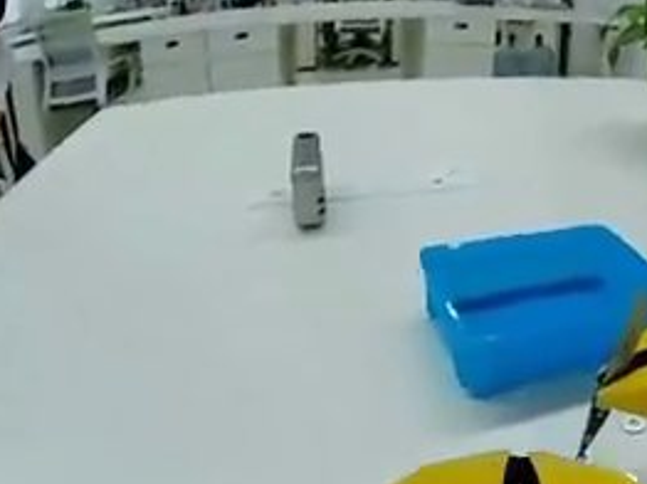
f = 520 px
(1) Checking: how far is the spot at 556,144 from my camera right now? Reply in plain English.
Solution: The spot at 556,144 sits about 715 mm away.
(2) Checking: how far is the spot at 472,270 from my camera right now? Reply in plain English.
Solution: The spot at 472,270 sits about 401 mm away.
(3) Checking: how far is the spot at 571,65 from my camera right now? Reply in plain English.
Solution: The spot at 571,65 sits about 3416 mm away.
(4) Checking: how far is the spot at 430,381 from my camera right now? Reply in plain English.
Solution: The spot at 430,381 sits about 346 mm away.
